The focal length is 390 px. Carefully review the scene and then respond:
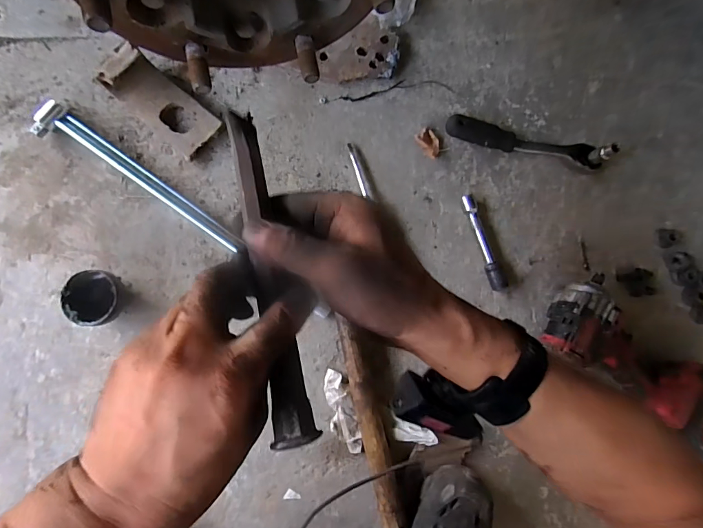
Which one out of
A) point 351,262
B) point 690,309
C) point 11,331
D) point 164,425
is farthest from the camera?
point 690,309

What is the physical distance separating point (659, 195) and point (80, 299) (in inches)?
33.95

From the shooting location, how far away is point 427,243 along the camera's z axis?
582 millimetres

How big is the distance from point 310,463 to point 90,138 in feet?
1.79

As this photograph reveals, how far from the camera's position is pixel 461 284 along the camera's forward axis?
1.898ft

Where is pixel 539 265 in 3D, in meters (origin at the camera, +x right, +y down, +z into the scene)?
(0.286, 0.002, 0.589)

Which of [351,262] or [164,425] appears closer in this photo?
[164,425]

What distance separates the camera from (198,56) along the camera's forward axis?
27.7cm

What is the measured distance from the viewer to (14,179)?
53.4 centimetres

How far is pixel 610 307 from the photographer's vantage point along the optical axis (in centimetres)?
52.2

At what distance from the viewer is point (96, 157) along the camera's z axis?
0.54 metres

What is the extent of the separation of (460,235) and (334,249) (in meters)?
0.42

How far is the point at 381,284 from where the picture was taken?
0.21 metres

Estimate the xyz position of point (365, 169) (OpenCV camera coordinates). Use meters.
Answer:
(0.022, -0.142, 0.583)

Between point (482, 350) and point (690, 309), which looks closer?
point (482, 350)

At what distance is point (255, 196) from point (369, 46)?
0.46 meters

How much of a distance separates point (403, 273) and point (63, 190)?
21.62 inches

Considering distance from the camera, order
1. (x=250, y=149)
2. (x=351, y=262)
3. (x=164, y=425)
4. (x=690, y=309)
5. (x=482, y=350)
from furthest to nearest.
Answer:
1. (x=690, y=309)
2. (x=250, y=149)
3. (x=482, y=350)
4. (x=351, y=262)
5. (x=164, y=425)

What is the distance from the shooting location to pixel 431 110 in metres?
0.60

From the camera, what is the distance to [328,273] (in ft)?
0.68

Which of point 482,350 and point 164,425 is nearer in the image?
point 164,425

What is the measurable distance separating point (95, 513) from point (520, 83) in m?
0.71

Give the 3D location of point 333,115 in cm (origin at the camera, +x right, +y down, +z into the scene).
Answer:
(-2.7, -22.6, 58.8)
